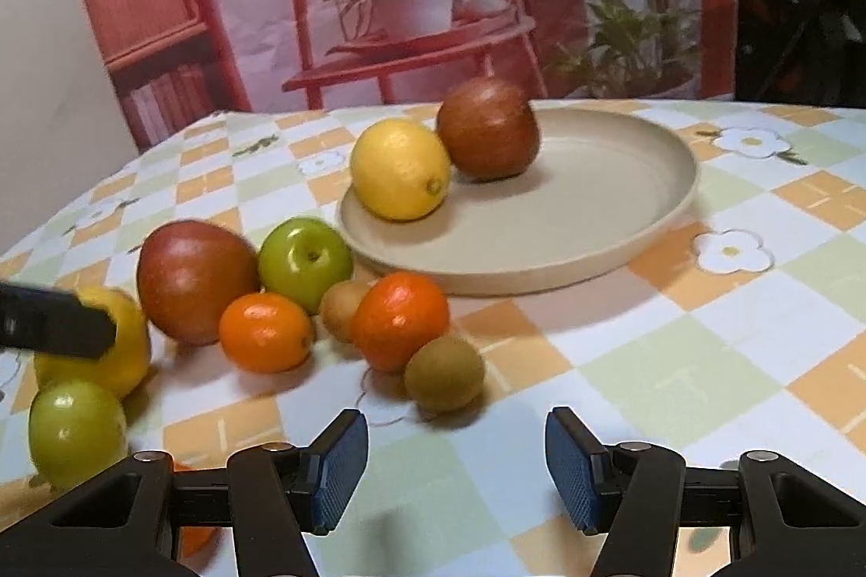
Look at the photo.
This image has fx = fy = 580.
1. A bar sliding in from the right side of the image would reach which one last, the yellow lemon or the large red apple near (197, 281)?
The large red apple.
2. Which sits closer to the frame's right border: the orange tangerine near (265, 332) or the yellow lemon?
The yellow lemon.
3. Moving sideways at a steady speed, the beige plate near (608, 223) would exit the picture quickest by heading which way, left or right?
Right.
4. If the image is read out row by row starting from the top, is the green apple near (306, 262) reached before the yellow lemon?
No.
